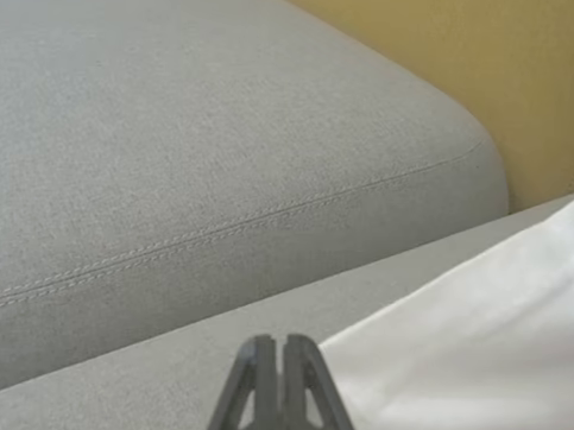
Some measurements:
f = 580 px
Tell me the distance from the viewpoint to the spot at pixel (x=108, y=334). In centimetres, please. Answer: Maybe 38.7 centimetres.
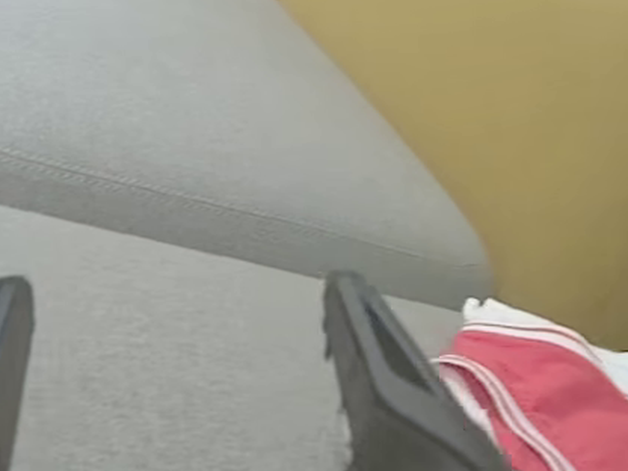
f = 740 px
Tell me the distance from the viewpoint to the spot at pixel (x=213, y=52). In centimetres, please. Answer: Maybe 78.6 centimetres.
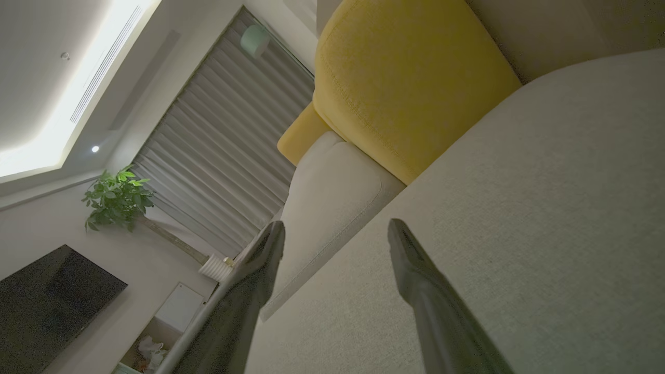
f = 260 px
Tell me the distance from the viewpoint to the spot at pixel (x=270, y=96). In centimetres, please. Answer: Maybe 352.4 centimetres.
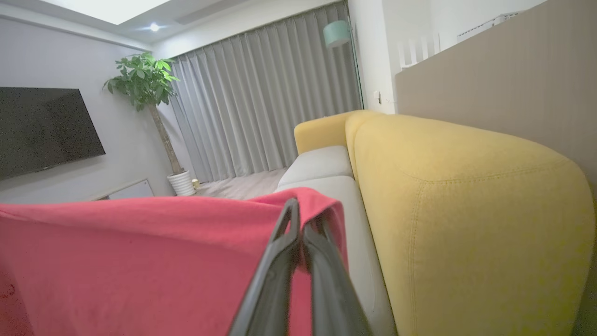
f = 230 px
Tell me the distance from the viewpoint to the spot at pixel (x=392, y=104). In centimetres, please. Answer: Maybe 160.4 centimetres.
